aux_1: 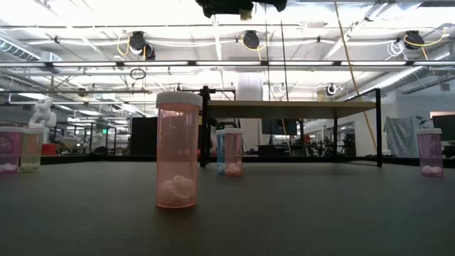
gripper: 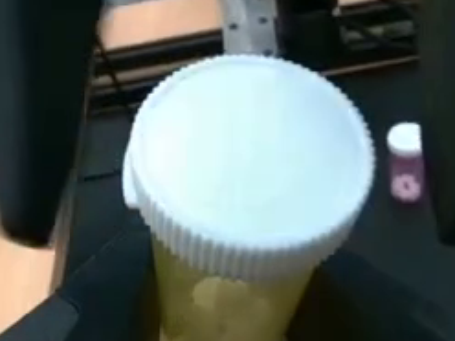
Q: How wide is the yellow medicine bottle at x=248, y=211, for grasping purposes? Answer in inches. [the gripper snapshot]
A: Around 0.9 in
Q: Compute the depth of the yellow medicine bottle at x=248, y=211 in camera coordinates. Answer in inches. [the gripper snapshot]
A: Around 2.3 in
